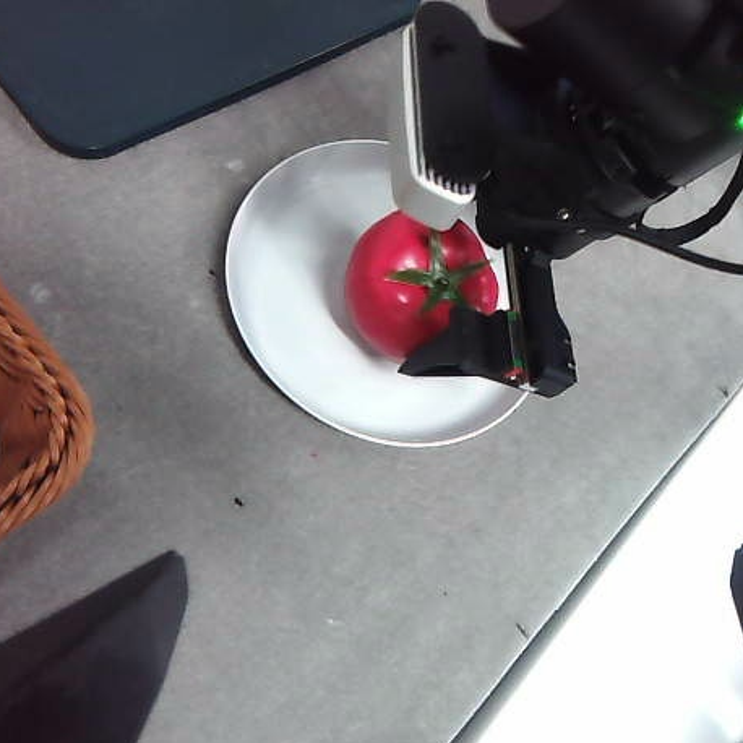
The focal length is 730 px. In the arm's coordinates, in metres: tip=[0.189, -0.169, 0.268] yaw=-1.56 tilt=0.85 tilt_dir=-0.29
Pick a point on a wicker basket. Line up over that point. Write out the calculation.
Wicker basket: pixel (12, 417)
Going straight down, the gripper lands at: (290, 681)
Error right in the image: about -0.125 m
Error up in the image: about 0.094 m
Image right, in the arm's axes = (cos(yaw), sin(yaw)) = (cos(-1.56), sin(-1.56)) = (0.011, -1.000)
Image up, in the arm's axes = (-sin(yaw), cos(yaw)) = (1.000, 0.011)
Move = error right * image right + error up * image up = -0.125 * (0.011, -1.000) + 0.094 * (1.000, 0.011) = (0.093, 0.126) m
Goal = tip + move = (0.189, -0.169) + (0.093, 0.126) = (0.282, -0.043) m
Distance to move = sqrt(0.093^2 + 0.126^2) = 0.157 m
Already lined up (within 0.02 m)? 0.157 >= 0.02, so no
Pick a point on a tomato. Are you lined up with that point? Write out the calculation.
Tomato: pixel (411, 271)
Going straight down, the gripper lands at: (290, 681)
Error right in the image: about 0.033 m
Error up in the image: about 0.186 m
Image right, in the arm's axes = (cos(yaw), sin(yaw)) = (cos(-1.56), sin(-1.56)) = (0.011, -1.000)
Image up, in the arm's axes = (-sin(yaw), cos(yaw)) = (1.000, 0.011)
Move = error right * image right + error up * image up = 0.033 * (0.011, -1.000) + 0.186 * (1.000, 0.011) = (0.186, -0.031) m
Goal = tip + move = (0.189, -0.169) + (0.186, -0.031) = (0.375, -0.200) m
Distance to move = sqrt(0.186^2 + (-0.031)^2) = 0.189 m
Lined up (within 0.02 m)? 0.189 >= 0.02, so no
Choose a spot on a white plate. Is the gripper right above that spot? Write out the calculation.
White plate: pixel (299, 223)
Going straight down, the gripper lands at: (290, 681)
Error right in the image: about -0.020 m
Error up in the image: about 0.238 m
Image right, in the arm's axes = (cos(yaw), sin(yaw)) = (cos(-1.56), sin(-1.56)) = (0.011, -1.000)
Image up, in the arm's axes = (-sin(yaw), cos(yaw)) = (1.000, 0.011)
Move = error right * image right + error up * image up = -0.020 * (0.011, -1.000) + 0.238 * (1.000, 0.011) = (0.238, 0.023) m
Goal = tip + move = (0.189, -0.169) + (0.238, 0.023) = (0.427, -0.146) m
Distance to move = sqrt(0.238^2 + 0.023^2) = 0.239 m
Lined up (within 0.02 m)? 0.239 >= 0.02, so no
